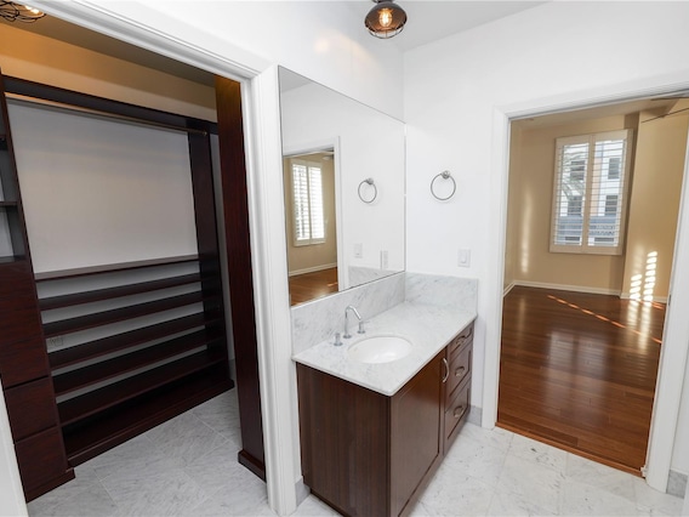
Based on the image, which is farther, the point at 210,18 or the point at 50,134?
the point at 50,134

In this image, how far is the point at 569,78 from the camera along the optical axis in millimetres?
1762

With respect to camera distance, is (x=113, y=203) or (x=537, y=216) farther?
(x=537, y=216)

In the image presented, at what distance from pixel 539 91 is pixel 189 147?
265 centimetres

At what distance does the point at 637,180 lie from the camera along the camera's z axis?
15.3 feet

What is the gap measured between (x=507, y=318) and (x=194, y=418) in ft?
12.5

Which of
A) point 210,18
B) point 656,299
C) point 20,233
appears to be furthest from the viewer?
point 656,299

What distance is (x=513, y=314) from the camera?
4.48 metres

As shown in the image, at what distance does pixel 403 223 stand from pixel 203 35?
167 cm

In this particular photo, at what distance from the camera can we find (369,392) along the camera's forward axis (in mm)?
1403

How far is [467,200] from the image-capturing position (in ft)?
7.08

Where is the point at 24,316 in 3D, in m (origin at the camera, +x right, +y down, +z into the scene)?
(-1.67, 0.30, 1.80)

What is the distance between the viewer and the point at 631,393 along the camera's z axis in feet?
8.30

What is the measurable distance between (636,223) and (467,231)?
14.4 feet

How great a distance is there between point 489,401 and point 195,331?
2.47 metres

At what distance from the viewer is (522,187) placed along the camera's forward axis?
5.71 metres

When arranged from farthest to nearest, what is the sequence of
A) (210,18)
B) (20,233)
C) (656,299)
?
(656,299)
(20,233)
(210,18)

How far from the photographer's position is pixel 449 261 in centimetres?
230

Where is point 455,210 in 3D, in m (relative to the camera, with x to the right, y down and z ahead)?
(0.77, -0.33, 2.22)

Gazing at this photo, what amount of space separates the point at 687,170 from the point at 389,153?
5.23ft

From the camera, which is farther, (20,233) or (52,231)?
(52,231)

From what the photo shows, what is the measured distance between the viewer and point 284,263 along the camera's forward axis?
1587 mm

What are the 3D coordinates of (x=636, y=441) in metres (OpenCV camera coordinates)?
(1.91, 1.19, 2.05)
